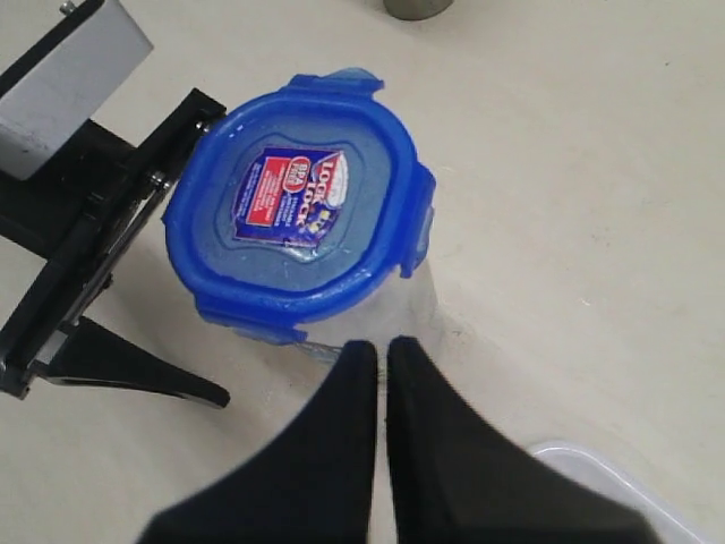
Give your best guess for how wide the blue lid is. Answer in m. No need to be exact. 0.08 m
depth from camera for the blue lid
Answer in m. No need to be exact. 0.16 m
